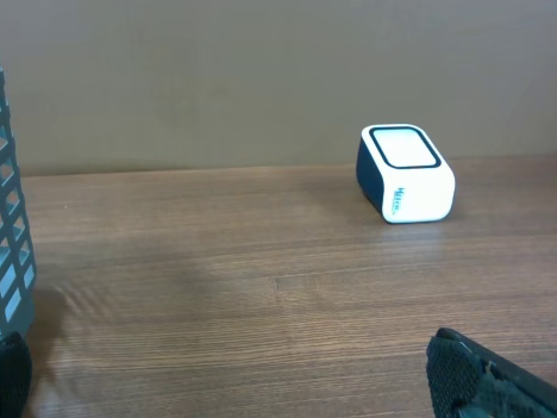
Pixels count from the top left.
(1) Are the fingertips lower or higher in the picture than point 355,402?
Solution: higher
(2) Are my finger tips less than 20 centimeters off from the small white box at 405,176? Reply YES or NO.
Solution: NO
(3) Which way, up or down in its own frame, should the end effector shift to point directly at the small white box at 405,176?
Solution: down
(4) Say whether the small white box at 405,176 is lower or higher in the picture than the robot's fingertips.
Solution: higher
